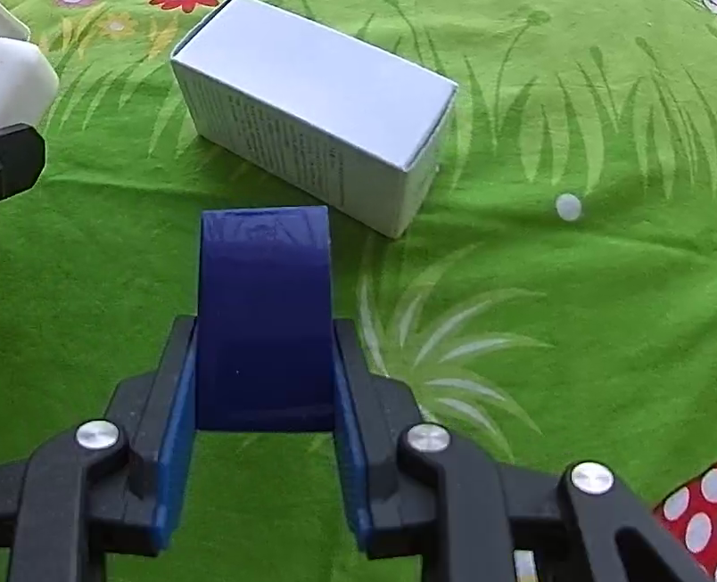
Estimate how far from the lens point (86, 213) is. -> Depth: 17.6 cm.
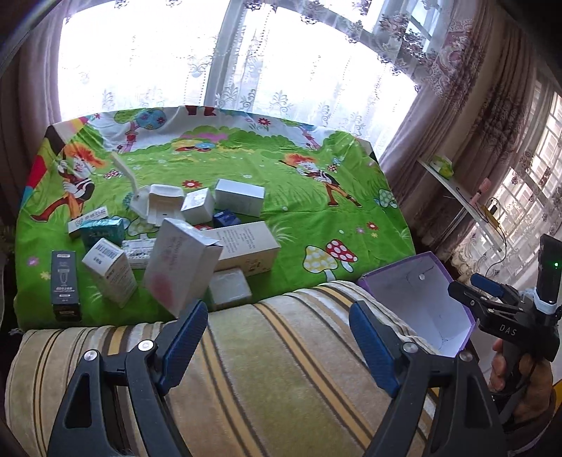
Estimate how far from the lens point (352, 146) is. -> Depth: 59.9 cm.
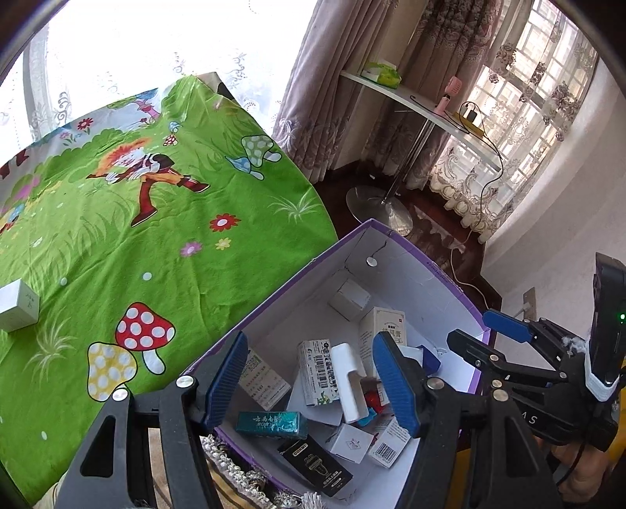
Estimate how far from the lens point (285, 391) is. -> Depth: 23.9 cm.
